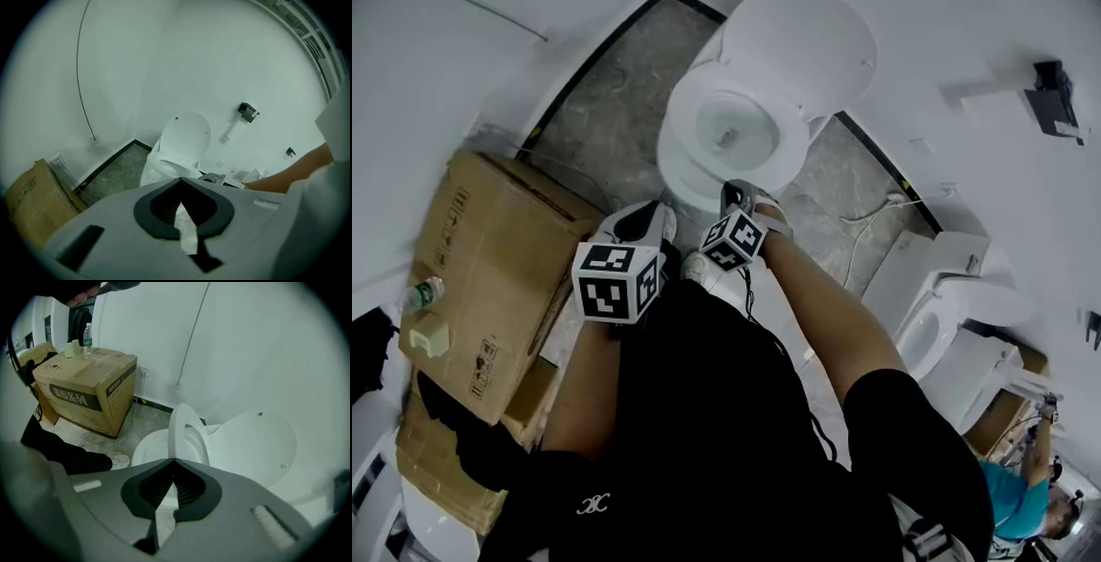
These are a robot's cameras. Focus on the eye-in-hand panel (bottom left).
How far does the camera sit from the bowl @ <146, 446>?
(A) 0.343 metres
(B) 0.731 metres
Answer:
(A)
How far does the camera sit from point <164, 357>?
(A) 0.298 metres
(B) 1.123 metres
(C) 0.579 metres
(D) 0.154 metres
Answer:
(C)
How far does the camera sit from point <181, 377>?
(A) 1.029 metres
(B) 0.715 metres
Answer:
(B)
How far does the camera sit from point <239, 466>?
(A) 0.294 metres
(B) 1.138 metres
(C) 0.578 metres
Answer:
(A)
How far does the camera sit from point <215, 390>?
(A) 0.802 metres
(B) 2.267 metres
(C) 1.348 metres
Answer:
(A)
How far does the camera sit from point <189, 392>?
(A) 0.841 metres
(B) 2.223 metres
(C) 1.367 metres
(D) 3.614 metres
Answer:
(A)
